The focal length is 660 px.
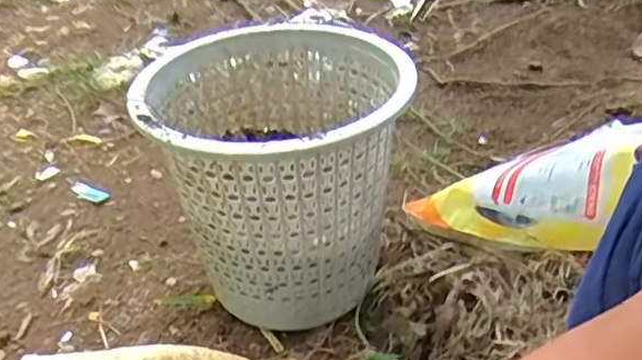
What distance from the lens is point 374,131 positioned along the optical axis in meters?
0.632

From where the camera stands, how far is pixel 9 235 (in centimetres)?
94.7

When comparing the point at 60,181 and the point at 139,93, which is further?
the point at 60,181

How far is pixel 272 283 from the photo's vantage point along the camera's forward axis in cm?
71.6

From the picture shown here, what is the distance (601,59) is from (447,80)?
30.7 cm

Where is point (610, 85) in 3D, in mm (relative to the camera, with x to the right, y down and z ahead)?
(520, -171, 1171)

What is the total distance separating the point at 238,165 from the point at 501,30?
38.56 inches

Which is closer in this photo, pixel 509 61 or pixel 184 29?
pixel 509 61

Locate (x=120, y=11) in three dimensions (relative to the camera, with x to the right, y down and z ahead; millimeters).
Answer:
(-489, -410, 1616)

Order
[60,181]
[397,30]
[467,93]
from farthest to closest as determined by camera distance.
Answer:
[397,30] > [467,93] > [60,181]

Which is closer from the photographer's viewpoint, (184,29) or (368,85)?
(368,85)

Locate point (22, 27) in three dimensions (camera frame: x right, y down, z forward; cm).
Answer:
(-71.1, -36.4, 158.4)

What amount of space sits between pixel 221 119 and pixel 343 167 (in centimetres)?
25.8

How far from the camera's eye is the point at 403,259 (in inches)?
33.59

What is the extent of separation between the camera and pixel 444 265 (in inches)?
31.33

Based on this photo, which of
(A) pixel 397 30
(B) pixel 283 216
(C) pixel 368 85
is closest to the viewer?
(B) pixel 283 216

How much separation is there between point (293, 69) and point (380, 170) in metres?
0.215

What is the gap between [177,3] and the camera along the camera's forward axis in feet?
5.280

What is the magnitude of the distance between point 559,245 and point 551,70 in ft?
2.023

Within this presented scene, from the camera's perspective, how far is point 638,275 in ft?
1.250

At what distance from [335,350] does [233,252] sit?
0.173 meters

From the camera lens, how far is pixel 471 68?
1322 mm

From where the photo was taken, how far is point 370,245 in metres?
0.766
